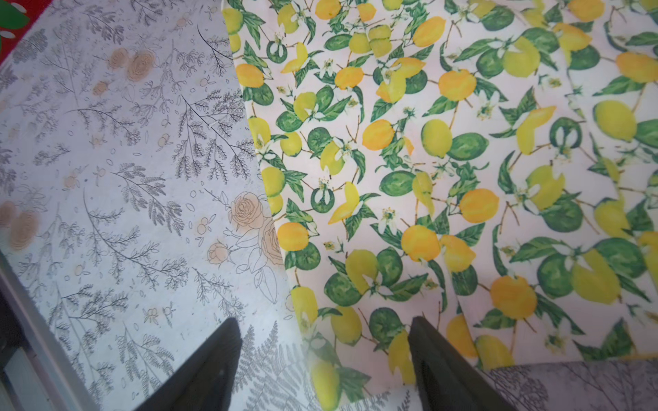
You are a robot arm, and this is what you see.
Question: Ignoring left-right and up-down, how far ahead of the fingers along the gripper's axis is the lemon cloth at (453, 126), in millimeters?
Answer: roughly 103 millimeters

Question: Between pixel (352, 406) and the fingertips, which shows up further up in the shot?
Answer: the fingertips

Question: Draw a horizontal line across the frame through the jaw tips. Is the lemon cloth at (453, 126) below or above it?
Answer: above

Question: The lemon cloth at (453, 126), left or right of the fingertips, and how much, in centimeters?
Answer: 8.8 centimeters right

